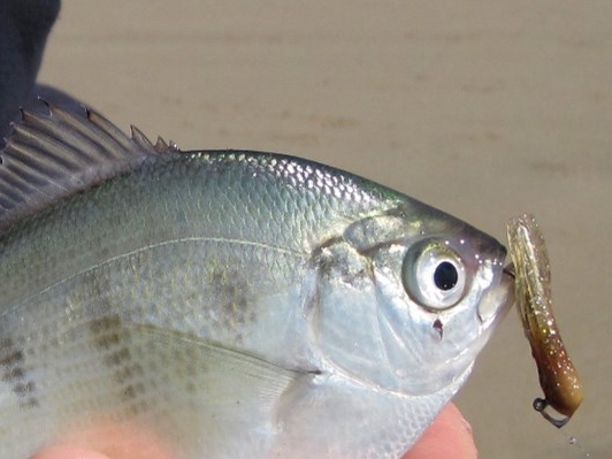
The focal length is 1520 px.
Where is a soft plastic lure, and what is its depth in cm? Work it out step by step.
Position in the image: (542, 322)
Edge pixels: (519, 216), (565, 423)
Size in the image = √((565 − 519)² + (423 − 216)²) = 212 px
True size ≈ 4.7 cm
Depth = focal length × true size ÷ size in the image = 1520 × 4.7 ÷ 212 = 33.7 cm
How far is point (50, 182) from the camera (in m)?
0.339
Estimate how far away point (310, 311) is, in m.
0.325
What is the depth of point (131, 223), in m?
0.331
